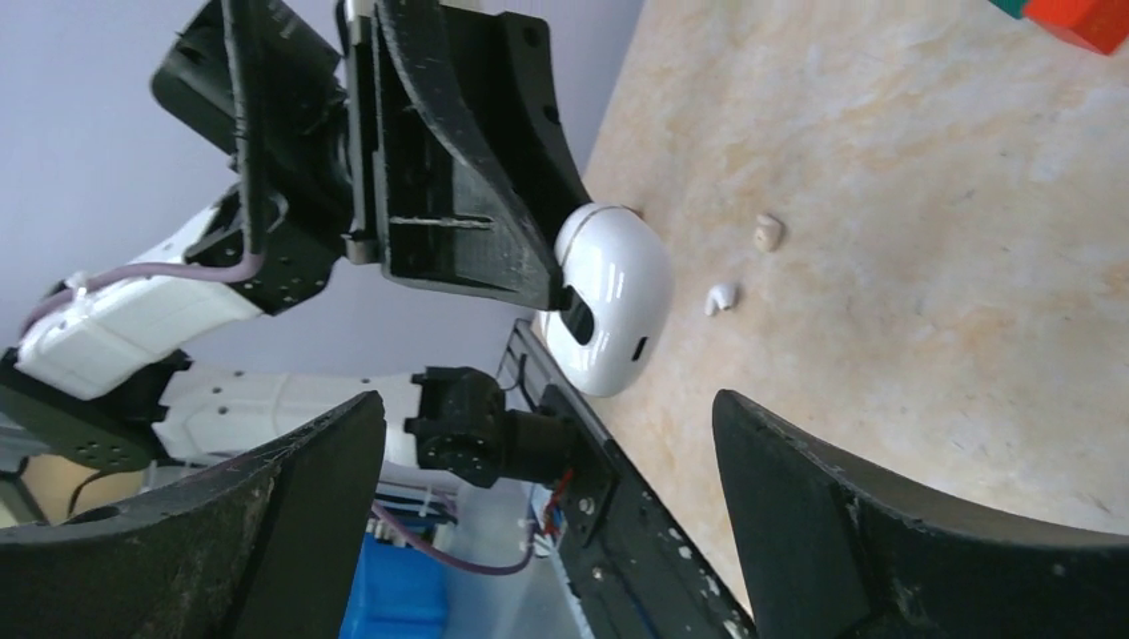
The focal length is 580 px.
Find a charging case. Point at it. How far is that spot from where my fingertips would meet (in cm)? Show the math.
Where the fingertips would meet: at (549, 403), depth ≈ 14.9 cm
Charging case: at (601, 333), depth ≈ 15.4 cm
Forward = object depth - fingertip depth = 15.4 - 14.9 = 0.5 cm
Right of the fingertips ≈ 1.4 cm
Down from the fingertips ≈ -1.8 cm
Straight-line distance = √(forward² + right² + down²) = √(0.5² + 1.4² + (-1.8)²) = 2.3 cm
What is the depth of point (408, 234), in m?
0.211
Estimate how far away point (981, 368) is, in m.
0.226
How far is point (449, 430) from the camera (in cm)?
45.9
